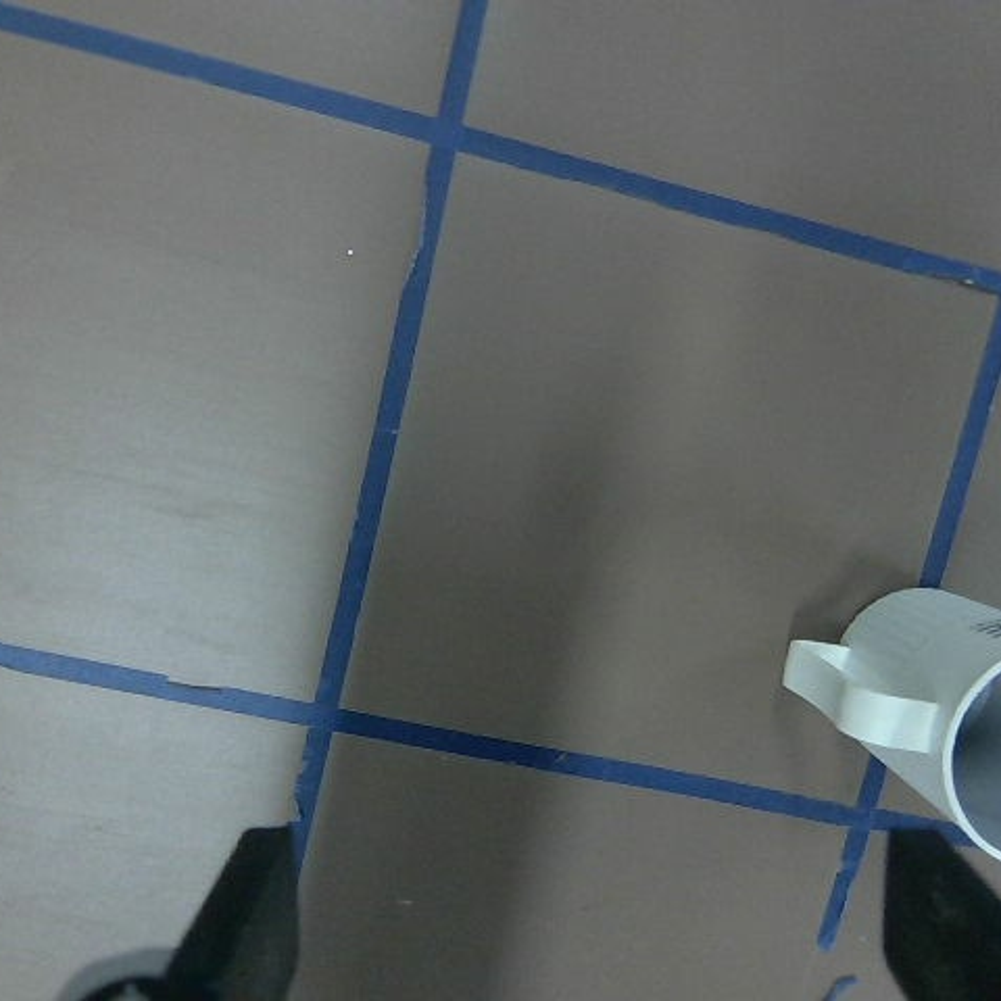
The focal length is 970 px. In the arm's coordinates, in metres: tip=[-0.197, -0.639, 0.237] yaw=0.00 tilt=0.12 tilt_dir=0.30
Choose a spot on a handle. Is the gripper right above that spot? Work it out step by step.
Handle: at (881, 718)
Going straight down, the gripper lands at: (475, 603)
Error right in the picture ≈ 0.132 m
Error up in the picture ≈ -0.031 m
Picture right, in the arm's axes = (cos(yaw), sin(yaw)) = (cos(0.00), sin(0.00)) = (1.000, 0.000)
Picture up, in the arm's axes = (-sin(yaw), cos(yaw)) = (0.000, 1.000)
Move = error right × picture right + error up × picture up = 0.132 × (1.000, 0.000) + (-0.031) × (0.000, 1.000) = (0.132, -0.031) m
Goal = tip + move = (-0.197, -0.639) + (0.132, -0.031) = (-0.065, -0.670) m
Length of the move = √(0.132² + (-0.031)²) = 0.136 m
Lined up (within 0.02 m)? 0.136 ≥ 0.02, so no
